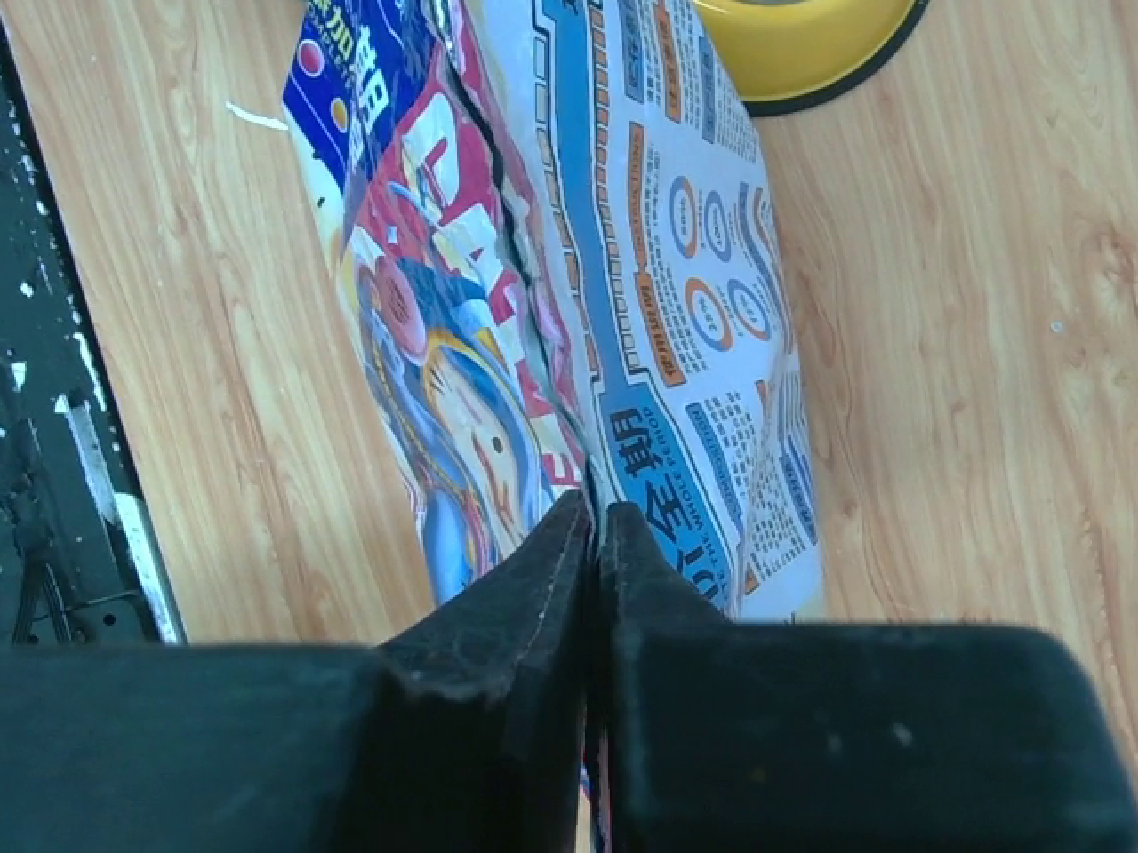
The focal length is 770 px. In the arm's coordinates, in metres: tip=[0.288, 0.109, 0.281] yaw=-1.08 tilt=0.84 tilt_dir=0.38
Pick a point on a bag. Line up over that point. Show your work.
Bag: at (594, 338)
Where the gripper would land: (565, 434)
Error right in the picture ≈ 0.001 m
Error up in the picture ≈ 0.036 m
Picture right, in the arm's axes = (cos(yaw), sin(yaw)) = (cos(-1.08), sin(-1.08)) = (0.471, -0.882)
Picture up, in the arm's axes = (-sin(yaw), cos(yaw)) = (0.882, 0.471)
Move = error right * picture right + error up * picture up = 0.001 * (0.471, -0.882) + 0.036 * (0.882, 0.471) = (0.032, 0.016) m
New position = tip + move = (0.288, 0.109) + (0.032, 0.016) = (0.320, 0.125) m
Distance to move = sqrt(0.032^2 + 0.016^2) = 0.036 m
Lined up to begin with (within 0.02 m)? 0.036 >= 0.02, so no
